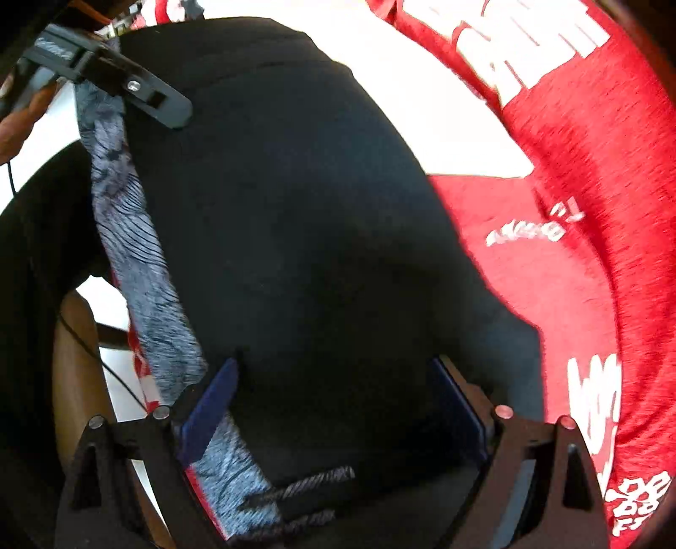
Behind point x=340, y=343, at a greater camera distance, sits point x=395, y=119, by 9 cm.
Between point x=197, y=90 and point x=515, y=361, the one that comes first in depth is point x=515, y=361.
The distance between the lens and point x=515, y=224 is 24 cm.
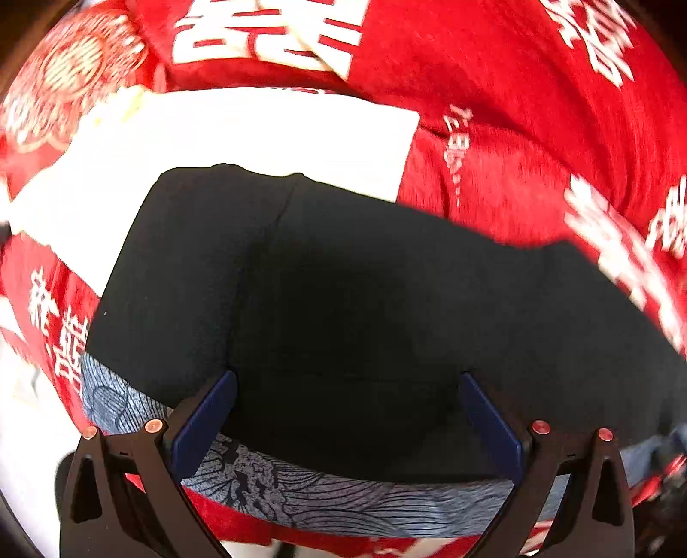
Behind point x=318, y=487, at a greater camera distance, sits point x=313, y=109, by 16 cm.
Between point x=409, y=467 and point x=190, y=111, the one that comes first in depth is point x=409, y=467.
The distance between the lens and point x=354, y=382 is 12 cm.
